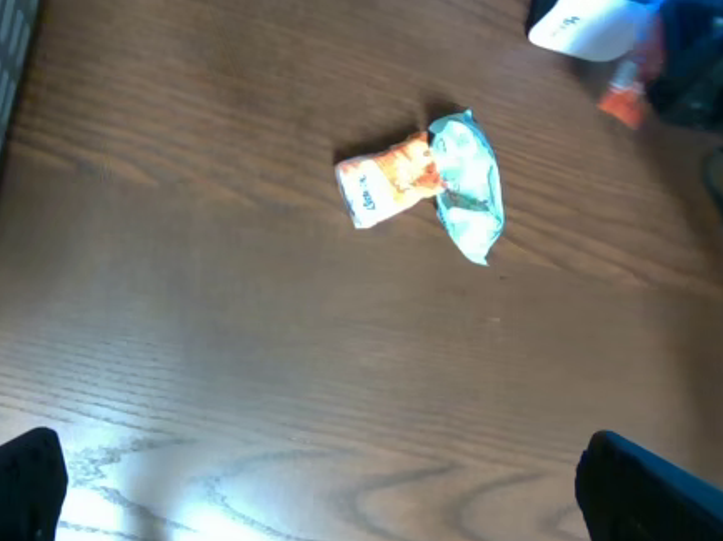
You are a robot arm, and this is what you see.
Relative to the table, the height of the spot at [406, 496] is 0.0 centimeters.
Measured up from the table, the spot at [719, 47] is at 17.7 centimeters.
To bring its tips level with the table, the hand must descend 32.4 centimeters.
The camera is 41.6 centimeters above the table.
